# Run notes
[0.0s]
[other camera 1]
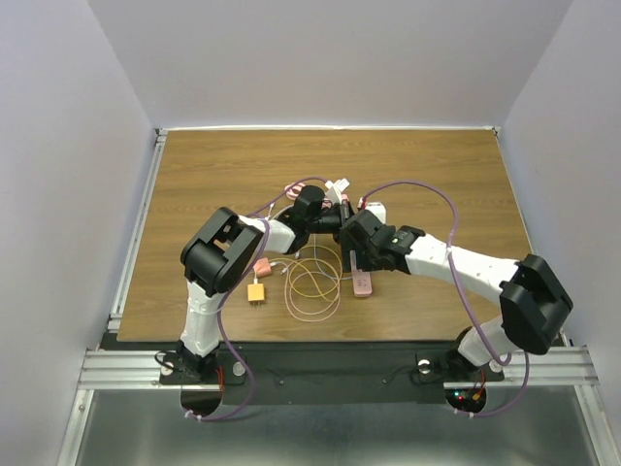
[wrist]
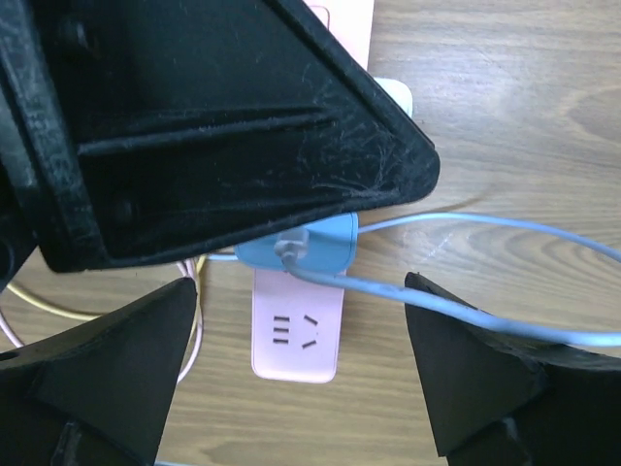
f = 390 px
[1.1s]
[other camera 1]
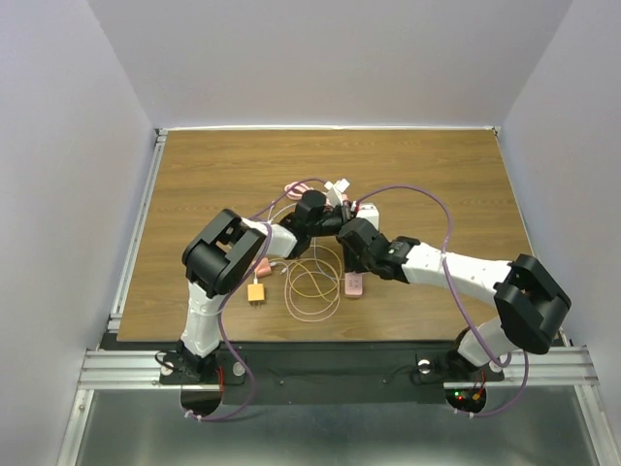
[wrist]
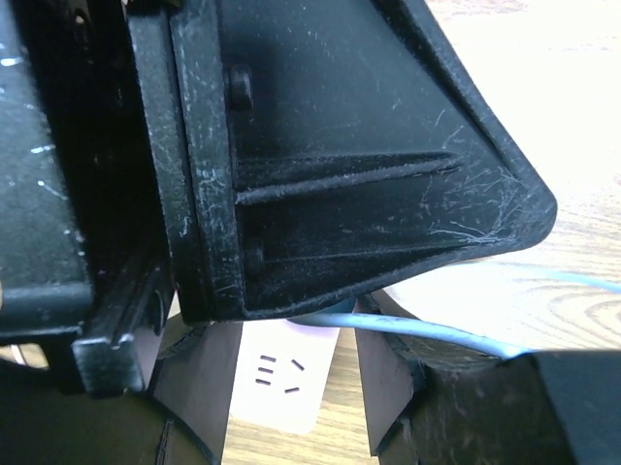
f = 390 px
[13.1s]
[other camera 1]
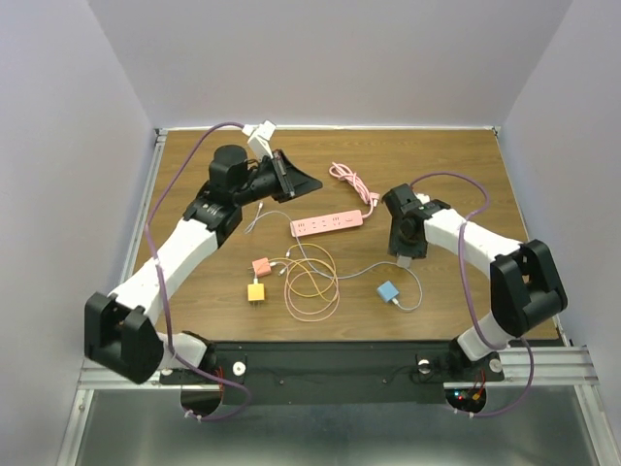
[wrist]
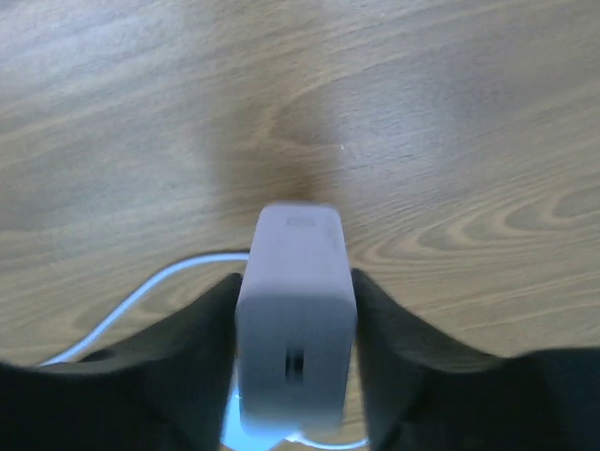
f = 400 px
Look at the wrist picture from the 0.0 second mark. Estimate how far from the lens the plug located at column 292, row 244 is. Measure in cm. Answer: 11.9
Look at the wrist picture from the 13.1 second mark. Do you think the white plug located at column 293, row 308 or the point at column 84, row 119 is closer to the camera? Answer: white plug located at column 293, row 308
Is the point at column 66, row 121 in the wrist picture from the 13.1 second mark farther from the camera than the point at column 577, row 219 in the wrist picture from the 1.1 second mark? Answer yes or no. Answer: no
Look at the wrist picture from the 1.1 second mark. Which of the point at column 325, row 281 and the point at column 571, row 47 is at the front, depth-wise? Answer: point at column 325, row 281
